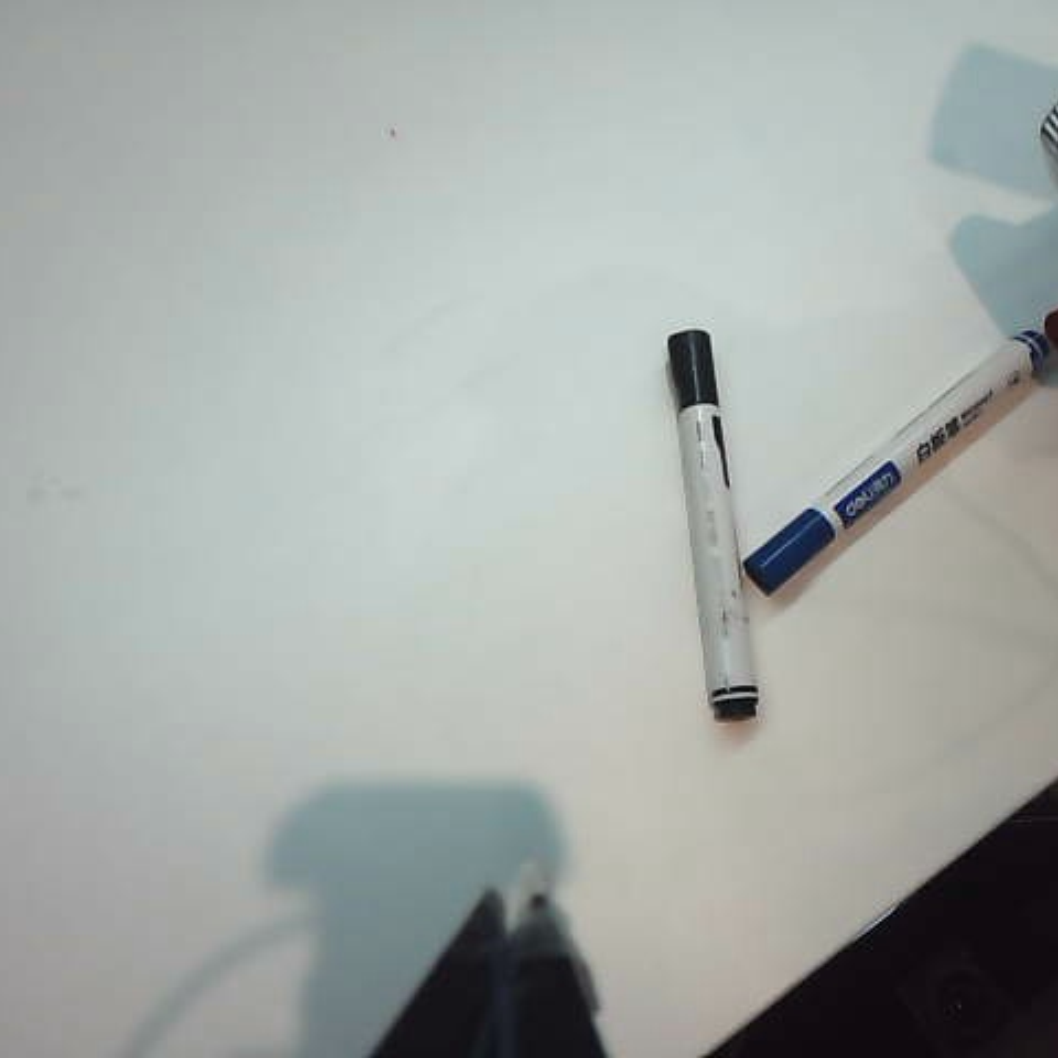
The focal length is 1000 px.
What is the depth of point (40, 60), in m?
0.43
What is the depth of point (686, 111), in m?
0.43
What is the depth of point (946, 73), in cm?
43.4
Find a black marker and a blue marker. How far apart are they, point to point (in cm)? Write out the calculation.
Black marker: at (713, 532), depth ≈ 35.1 cm
Blue marker: at (889, 468), depth ≈ 35.7 cm
Gap in the image plane ≈ 6.7 cm
Depth gap = 35.7 - 35.1 = 0.6 cm
Distance = √(gap in the image plane² + depth gap²) = √(6.7² + 0.6²) = 6.7 cm
